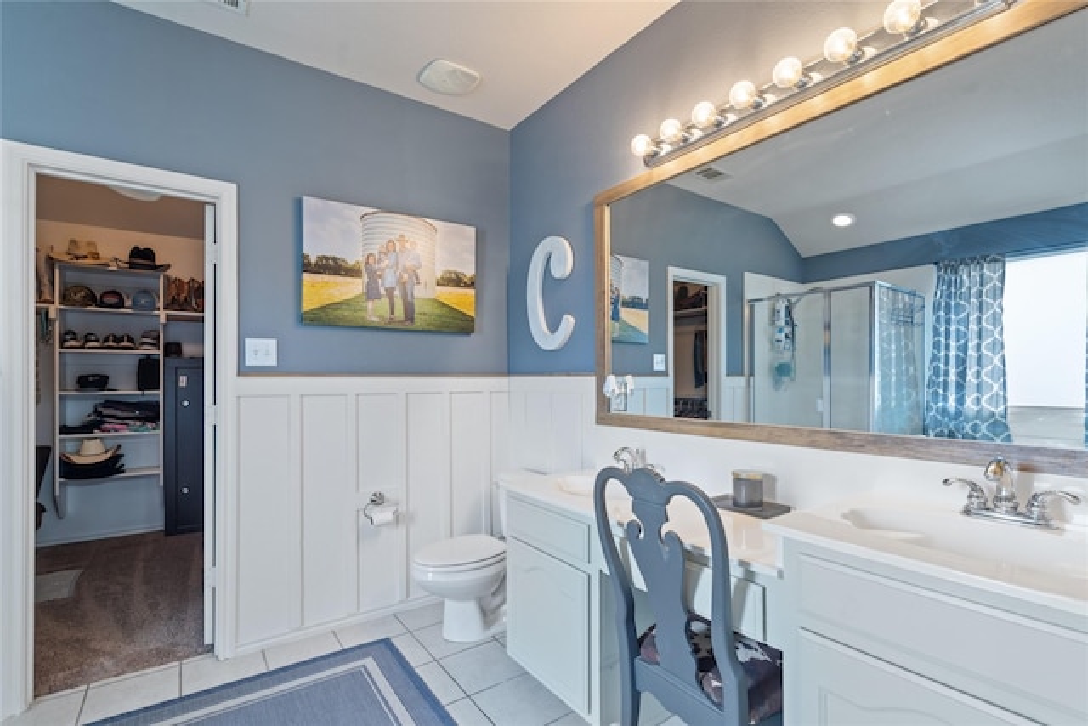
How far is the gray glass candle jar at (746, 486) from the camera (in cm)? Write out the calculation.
Edges: (747, 470), (747, 508)
Physical size ~ 12.2 cm
Apparent size = 508 - 470 = 38 px
Focal length ~ 520 px
Depth = focal length * physical size / apparent size = 520 * 12.2 / 38 = 166.9 cm
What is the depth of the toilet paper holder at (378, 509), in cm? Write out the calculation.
Edges: (362, 509), (398, 509)
Physical size ~ 17.8 cm
Apparent size = 398 - 362 = 36 px
Depth = focal length * physical size / apparent size = 520 * 17.8 / 36 = 257.1 cm
